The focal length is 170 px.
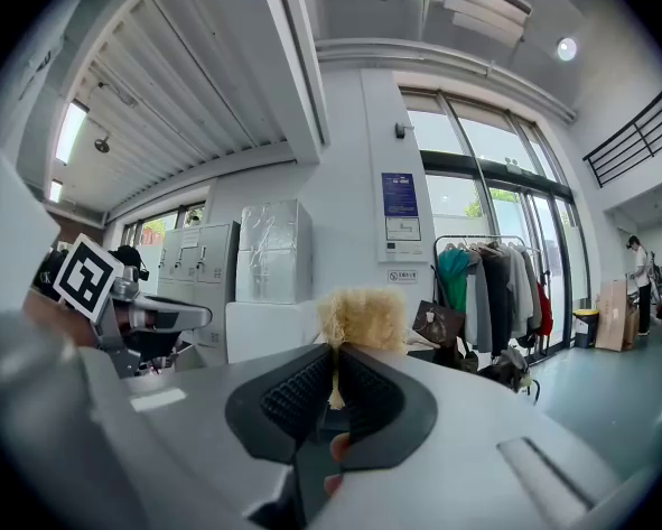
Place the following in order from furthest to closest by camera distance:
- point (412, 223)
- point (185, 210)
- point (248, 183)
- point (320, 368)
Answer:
point (185, 210), point (248, 183), point (412, 223), point (320, 368)

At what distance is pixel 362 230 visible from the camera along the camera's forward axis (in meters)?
1.42

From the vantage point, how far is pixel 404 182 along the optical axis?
140.0 centimetres

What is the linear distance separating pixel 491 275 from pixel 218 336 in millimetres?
1985

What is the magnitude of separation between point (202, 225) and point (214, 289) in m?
0.53

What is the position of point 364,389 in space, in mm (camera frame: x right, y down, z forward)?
(17, 66, 77)

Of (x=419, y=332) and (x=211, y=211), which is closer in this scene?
(x=419, y=332)

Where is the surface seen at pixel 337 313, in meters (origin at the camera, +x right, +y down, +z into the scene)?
(0.004, 0.032, 0.111)

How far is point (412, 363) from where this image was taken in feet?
0.24

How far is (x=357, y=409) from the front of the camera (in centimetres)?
8.2

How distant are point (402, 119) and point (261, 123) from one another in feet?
5.21

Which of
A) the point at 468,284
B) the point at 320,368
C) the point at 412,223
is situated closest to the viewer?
the point at 320,368

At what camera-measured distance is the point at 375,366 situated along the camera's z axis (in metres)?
0.07

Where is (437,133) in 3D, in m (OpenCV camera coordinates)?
(1.521, -1.900, 1.810)

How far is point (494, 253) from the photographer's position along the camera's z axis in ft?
3.15

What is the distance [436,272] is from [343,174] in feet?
4.06

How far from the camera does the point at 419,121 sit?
1.88 meters

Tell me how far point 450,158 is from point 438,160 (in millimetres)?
200

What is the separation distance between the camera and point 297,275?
102.8 cm

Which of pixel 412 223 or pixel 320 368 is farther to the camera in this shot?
pixel 412 223

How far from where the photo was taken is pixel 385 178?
1.43 meters

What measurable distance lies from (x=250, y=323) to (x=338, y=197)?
1.24 meters

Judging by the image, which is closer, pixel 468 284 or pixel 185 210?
pixel 468 284
